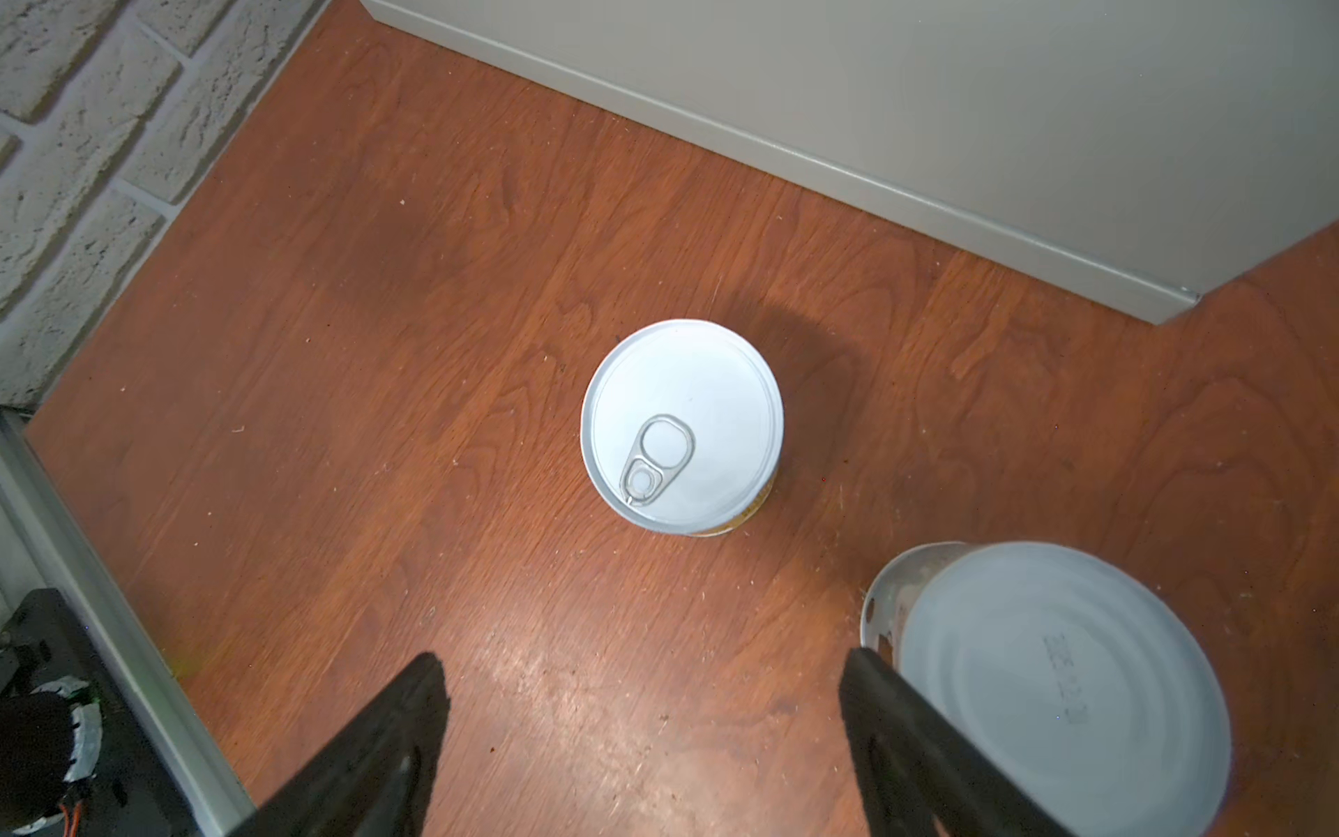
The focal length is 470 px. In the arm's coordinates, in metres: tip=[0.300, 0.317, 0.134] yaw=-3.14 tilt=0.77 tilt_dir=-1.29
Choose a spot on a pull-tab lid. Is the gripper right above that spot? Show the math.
Pull-tab lid: at (681, 427)
Going straight down, the gripper lands at: (705, 602)
Error right in the image ≈ 0.000 m
Error up in the image ≈ 0.063 m
Image right, in the arm's axes = (cos(yaw), sin(yaw)) = (cos(-3.14), sin(-3.14)) = (-1.000, -0.002)
Image up, in the arm's axes = (-sin(yaw), cos(yaw)) = (0.002, -1.000)
Move = error right * image right + error up * image up = 0.000 * (-1.000, -0.002) + 0.063 * (0.002, -1.000) = (0.000, -0.063) m
Goal = tip + move = (0.300, 0.317) + (0.000, -0.063) = (0.300, 0.254) m
Length of the move = sqrt(0.000^2 + (-0.063)^2) = 0.063 m
Lined up (within 0.02 m)? 0.063 >= 0.02, so no
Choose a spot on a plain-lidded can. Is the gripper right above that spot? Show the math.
Plain-lidded can: at (1050, 696)
Going straight down, the gripper lands at: (705, 602)
Error right in the image ≈ 0.101 m
Error up in the image ≈ -0.014 m
Image right, in the arm's axes = (cos(yaw), sin(yaw)) = (cos(-3.14), sin(-3.14)) = (-1.000, -0.002)
Image up, in the arm's axes = (-sin(yaw), cos(yaw)) = (0.002, -1.000)
Move = error right * image right + error up * image up = 0.101 * (-1.000, -0.002) + (-0.014) * (0.002, -1.000) = (-0.101, 0.014) m
Goal = tip + move = (0.300, 0.317) + (-0.101, 0.014) = (0.199, 0.331) m
Length of the move = sqrt((-0.101)^2 + 0.014^2) = 0.102 m
Lined up (within 0.02 m)? 0.102 >= 0.02, so no
